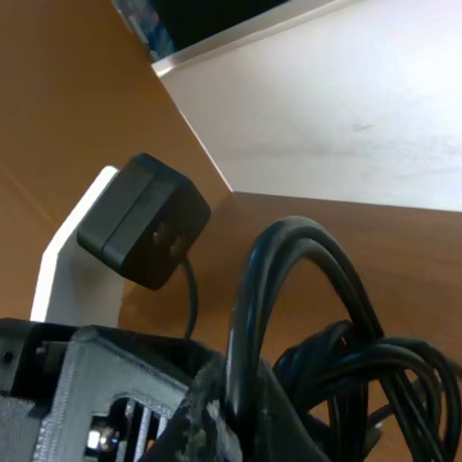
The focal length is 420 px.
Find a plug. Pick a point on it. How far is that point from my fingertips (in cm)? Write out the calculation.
Where the fingertips would meet: at (242, 382), depth ≈ 9.5 cm
Plug: at (141, 225), depth ≈ 15.0 cm
Forward = object depth − fingertip depth = 15.0 − 9.5 = 5.5 cm
Right of the fingertips ≈ -3.6 cm
Down from the fingertips ≈ -3.6 cm
Total distance = √(forward² + right² + down²) = √(5.5² + (-3.6)² + (-3.6)²) = 7.5 cm
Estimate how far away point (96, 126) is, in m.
0.953
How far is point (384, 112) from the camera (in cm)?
64.9
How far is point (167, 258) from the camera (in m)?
0.171
